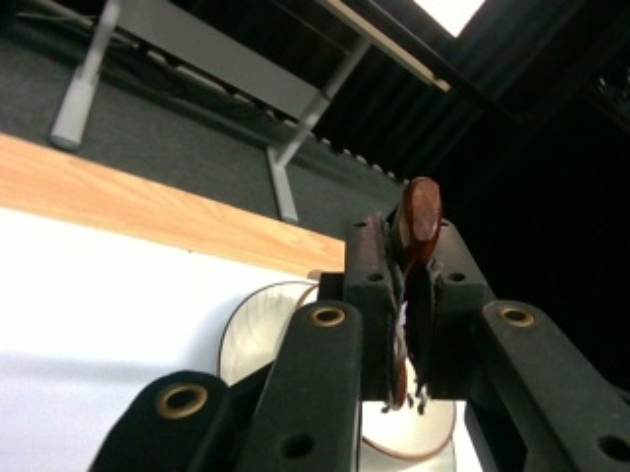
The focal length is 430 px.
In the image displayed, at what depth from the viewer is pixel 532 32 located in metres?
2.079

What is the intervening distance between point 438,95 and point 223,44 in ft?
4.077

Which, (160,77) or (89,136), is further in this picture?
(160,77)

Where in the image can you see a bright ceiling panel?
(451, 10)

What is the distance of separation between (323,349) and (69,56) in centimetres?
191.9

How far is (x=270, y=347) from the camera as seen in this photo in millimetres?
292

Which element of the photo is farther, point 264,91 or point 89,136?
point 264,91

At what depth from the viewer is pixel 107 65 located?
1706 mm

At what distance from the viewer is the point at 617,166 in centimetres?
114.7

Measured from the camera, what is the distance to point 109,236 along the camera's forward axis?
29.7cm

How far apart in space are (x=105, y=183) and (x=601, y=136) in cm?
135.0

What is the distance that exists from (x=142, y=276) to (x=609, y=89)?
4.884ft

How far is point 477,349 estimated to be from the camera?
7.1 cm

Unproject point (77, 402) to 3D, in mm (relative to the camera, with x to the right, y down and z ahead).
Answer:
(-113, 80, 214)

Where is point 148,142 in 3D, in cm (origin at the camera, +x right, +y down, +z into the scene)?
(-56.5, -32.1, 151.5)

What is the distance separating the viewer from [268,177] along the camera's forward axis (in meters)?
1.828

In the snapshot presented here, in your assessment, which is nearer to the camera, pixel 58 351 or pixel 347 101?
pixel 58 351

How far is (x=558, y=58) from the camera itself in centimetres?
136.1
